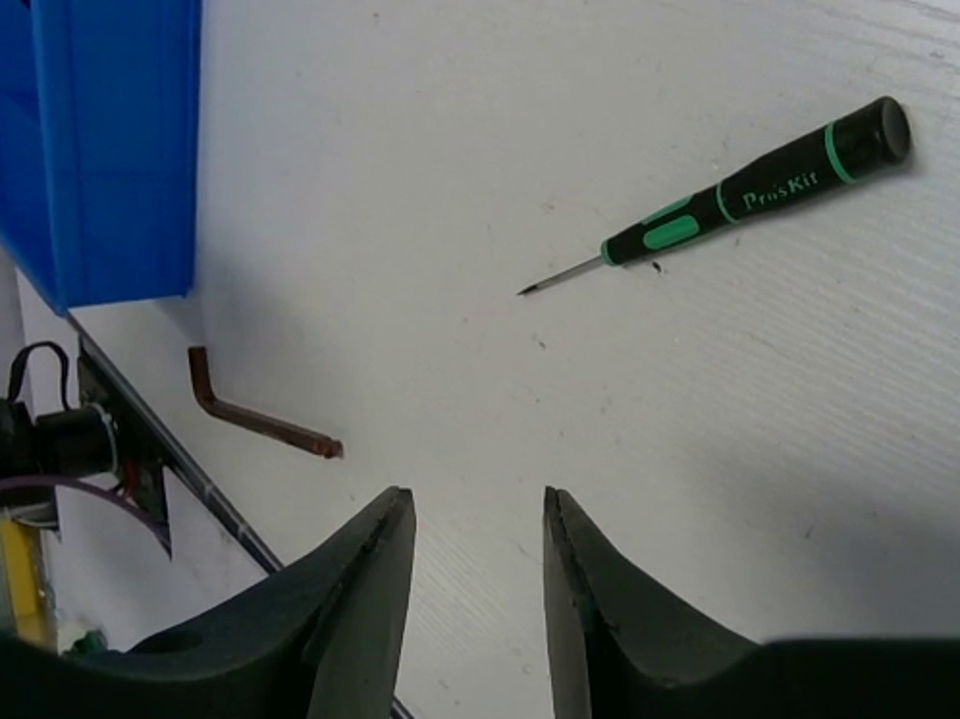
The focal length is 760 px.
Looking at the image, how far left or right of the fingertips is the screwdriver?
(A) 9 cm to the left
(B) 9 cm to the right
B
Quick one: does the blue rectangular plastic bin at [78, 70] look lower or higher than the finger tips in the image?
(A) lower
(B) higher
B
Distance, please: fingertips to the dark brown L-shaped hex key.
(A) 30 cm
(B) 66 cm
A
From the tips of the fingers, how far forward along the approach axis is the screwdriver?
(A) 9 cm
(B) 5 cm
A
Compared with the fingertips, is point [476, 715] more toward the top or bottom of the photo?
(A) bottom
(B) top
A
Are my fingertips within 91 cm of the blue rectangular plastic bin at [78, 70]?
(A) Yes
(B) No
A
